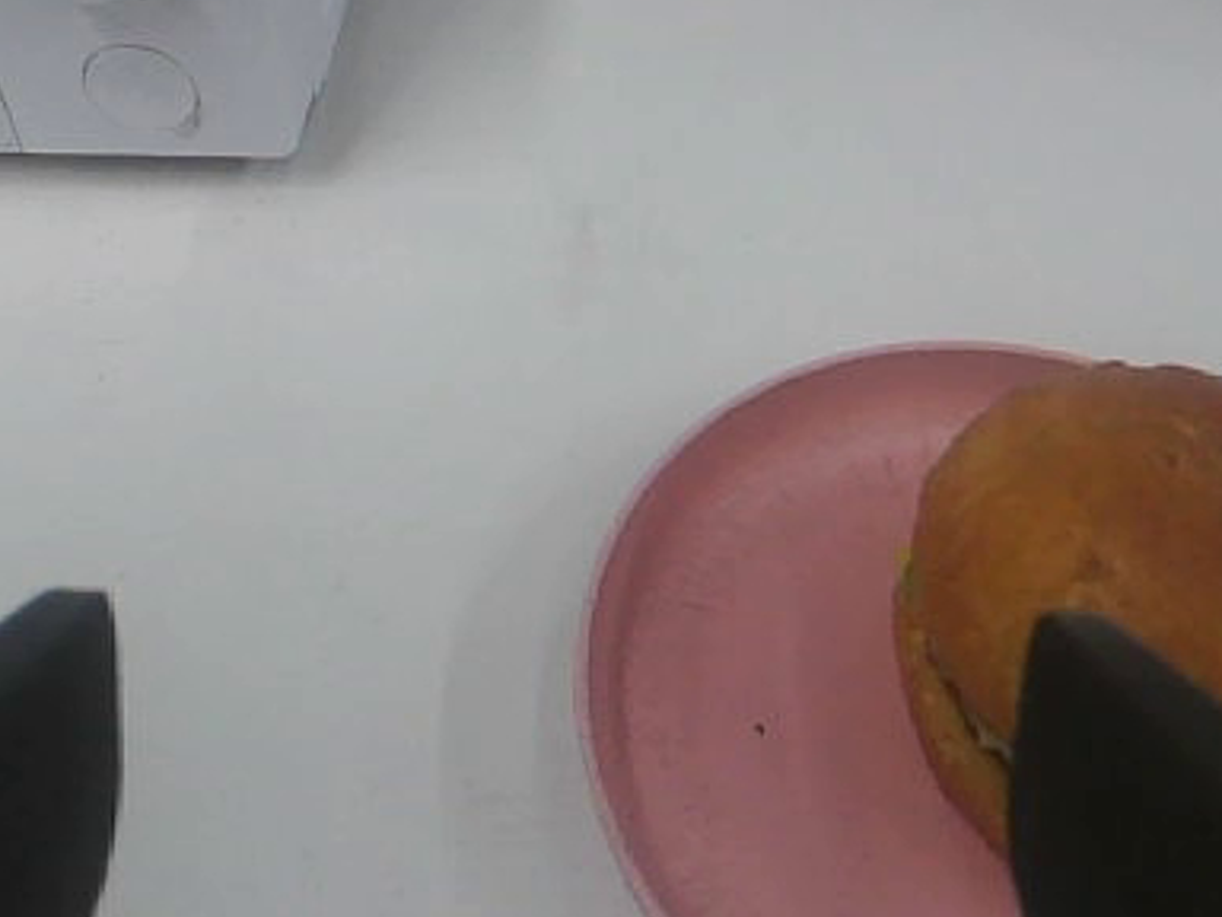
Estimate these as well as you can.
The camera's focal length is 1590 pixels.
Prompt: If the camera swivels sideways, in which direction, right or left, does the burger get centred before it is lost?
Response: right

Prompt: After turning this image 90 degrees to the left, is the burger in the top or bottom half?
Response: top

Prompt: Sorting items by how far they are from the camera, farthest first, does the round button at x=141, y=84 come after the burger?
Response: no

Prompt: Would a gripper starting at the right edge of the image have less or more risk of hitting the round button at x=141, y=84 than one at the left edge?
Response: less

